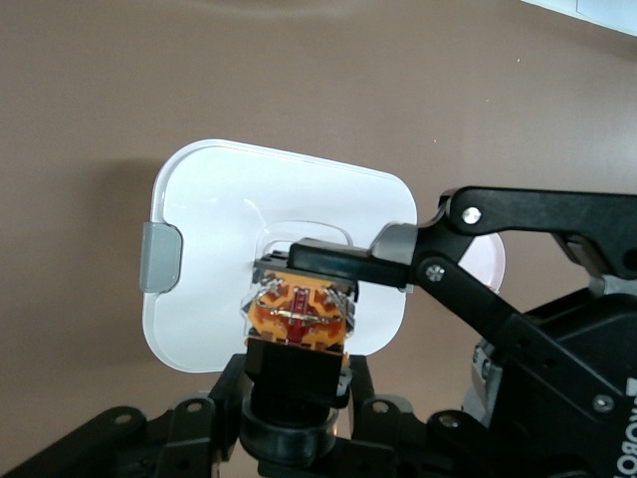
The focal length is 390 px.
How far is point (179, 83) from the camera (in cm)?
48.7
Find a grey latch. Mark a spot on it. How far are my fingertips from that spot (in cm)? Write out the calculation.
Where the fingertips would meet: at (297, 389), depth ≈ 16.4 cm
Grey latch: at (162, 241), depth ≈ 35.6 cm
Forward = object depth − fingertip depth = 35.6 − 16.4 = 19.2 cm
Right of the fingertips ≈ -13.7 cm
Down from the fingertips ≈ -6.4 cm
Distance = √(forward² + right² + down²) = √(19.2² + (-13.7)² + (-6.4)²) = 24.4 cm
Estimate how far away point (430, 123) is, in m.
0.706
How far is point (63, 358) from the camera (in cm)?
46.2
